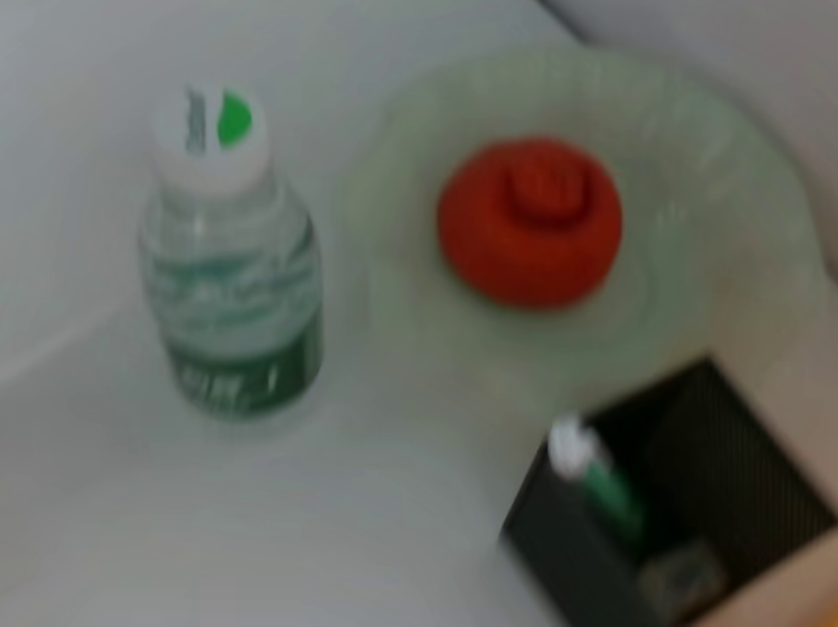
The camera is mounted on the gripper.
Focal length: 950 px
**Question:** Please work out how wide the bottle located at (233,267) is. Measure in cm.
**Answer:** 5.6 cm

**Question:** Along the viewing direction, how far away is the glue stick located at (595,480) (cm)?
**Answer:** 31.4 cm

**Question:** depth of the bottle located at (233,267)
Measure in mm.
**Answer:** 296 mm

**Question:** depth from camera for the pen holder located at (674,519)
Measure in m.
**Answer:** 0.392 m

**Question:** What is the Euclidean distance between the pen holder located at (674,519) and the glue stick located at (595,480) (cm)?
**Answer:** 9.4 cm

